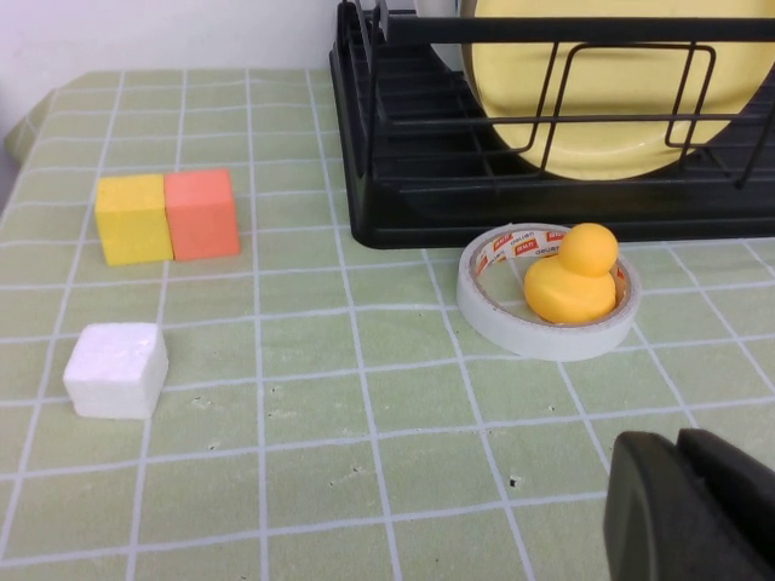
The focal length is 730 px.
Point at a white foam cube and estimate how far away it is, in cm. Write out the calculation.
Pixel: (116, 369)
Endpoints: (64, 371), (167, 371)
Size in the image = 167 - 64 = 103 px
Physical size ≈ 4.5 cm
Distance = focal length * physical size / size in the image = 730 * 4.5 / 103 = 31.9 cm
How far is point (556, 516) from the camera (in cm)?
30.2
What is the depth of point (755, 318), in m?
0.403
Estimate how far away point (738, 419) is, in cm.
34.6
